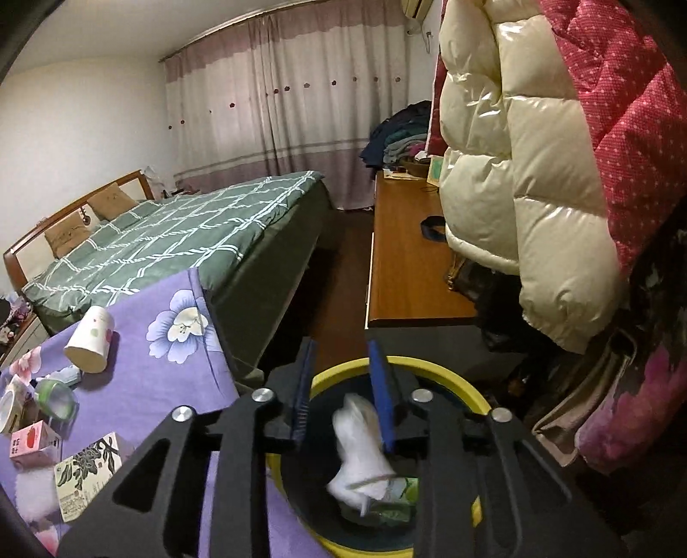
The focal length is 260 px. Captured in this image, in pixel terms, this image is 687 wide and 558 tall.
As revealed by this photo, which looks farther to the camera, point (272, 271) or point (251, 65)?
point (251, 65)

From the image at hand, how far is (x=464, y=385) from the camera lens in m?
0.250

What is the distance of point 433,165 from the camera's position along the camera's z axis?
1365 millimetres

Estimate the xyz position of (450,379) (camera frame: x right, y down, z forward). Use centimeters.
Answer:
(12.2, 10.9, 26.0)

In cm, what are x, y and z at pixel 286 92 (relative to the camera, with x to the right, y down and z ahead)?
(-57.5, -199.2, 224.1)

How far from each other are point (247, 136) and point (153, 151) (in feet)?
4.130

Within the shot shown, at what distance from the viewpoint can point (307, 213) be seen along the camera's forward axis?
5.220 ft

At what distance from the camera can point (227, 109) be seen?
236.3cm

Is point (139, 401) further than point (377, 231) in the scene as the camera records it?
No

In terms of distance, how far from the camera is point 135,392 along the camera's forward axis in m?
0.216

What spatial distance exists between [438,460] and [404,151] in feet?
6.709

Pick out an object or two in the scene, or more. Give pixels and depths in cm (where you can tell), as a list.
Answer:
- yellow-rimmed trash bin (434, 370): 27.5 cm
- crumpled white tissue (360, 450)

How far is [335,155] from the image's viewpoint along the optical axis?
2.536 metres

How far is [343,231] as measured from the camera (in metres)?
2.432

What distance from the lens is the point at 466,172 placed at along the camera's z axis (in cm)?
24.8

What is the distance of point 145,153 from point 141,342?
3256 millimetres

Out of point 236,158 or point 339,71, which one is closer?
point 339,71

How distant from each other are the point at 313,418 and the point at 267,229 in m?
1.004
